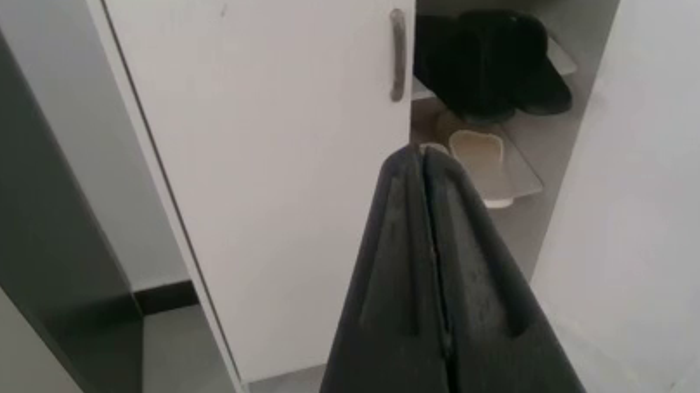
camera to the spot at (x=38, y=116) distance pls
(in centimeters) Roughly is fine.
Answer: About 72 centimetres from the camera.
Which one is less deep in the scene, the spot at (x=54, y=115) or the spot at (x=326, y=45)?
Answer: The spot at (x=326, y=45) sits closer.
Quick one: depth of the spot at (x=0, y=123) in centimeters? Roughly is fine.
Answer: Looks like 61 centimetres.
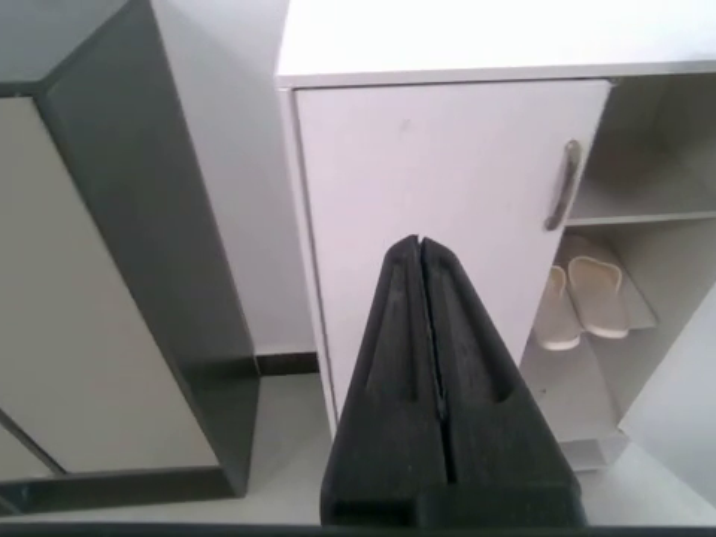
camera to the spot at (x=592, y=260) distance pls
(in centimeters) Roughly is fine.
Answer: About 67 centimetres from the camera.
Which one is less deep in the scene, the spot at (x=94, y=400) or the spot at (x=561, y=357)?
Answer: The spot at (x=94, y=400) sits closer.
Quick one: depth of the spot at (x=308, y=452) in centimeters? Roughly is fine.
Answer: Looks like 86 centimetres.
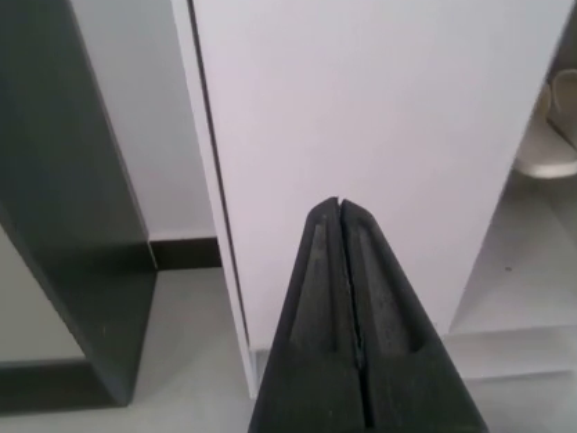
camera to the spot at (x=425, y=245) distance pls
(in centimeters) Roughly is fine.
Answer: About 40 centimetres from the camera.
Which one is less deep in the scene, the spot at (x=96, y=151) or the spot at (x=256, y=162)?
Answer: The spot at (x=256, y=162) sits closer.
Quick one: depth of the spot at (x=98, y=130) in centimeters? Roughly is fine.
Answer: Looks like 57 centimetres.
